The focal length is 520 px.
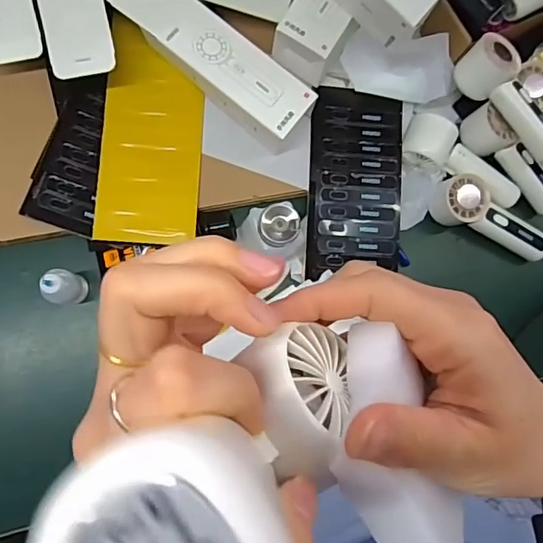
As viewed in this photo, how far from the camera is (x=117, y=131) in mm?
586

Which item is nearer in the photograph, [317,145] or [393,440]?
[393,440]

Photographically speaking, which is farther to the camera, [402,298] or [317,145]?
[317,145]

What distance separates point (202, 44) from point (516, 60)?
1.170ft

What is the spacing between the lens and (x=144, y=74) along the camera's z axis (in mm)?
597

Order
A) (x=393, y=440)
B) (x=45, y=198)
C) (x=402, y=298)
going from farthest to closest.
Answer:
1. (x=45, y=198)
2. (x=402, y=298)
3. (x=393, y=440)

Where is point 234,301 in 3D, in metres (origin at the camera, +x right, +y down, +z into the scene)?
(-0.010, 0.008, 0.146)

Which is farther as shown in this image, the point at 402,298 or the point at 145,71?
the point at 145,71

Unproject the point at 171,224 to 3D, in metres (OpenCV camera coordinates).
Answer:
(-0.110, -0.052, 0.581)

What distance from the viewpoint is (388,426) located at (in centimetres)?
15.2

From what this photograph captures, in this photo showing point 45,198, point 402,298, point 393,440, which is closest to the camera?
point 393,440

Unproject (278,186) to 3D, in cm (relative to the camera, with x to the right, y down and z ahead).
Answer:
(1.0, -9.9, 60.1)

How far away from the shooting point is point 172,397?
0.128 metres

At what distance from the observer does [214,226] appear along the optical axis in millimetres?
588

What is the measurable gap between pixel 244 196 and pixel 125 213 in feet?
0.434

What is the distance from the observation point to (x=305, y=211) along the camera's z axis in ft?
1.994

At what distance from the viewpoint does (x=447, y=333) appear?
0.569ft

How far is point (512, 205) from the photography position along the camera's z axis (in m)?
0.633

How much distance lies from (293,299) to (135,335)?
6.0 centimetres

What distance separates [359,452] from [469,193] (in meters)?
0.517

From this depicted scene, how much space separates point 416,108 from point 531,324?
31.1 centimetres

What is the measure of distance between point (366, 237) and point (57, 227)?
1.137 ft

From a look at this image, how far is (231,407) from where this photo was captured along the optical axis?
138mm
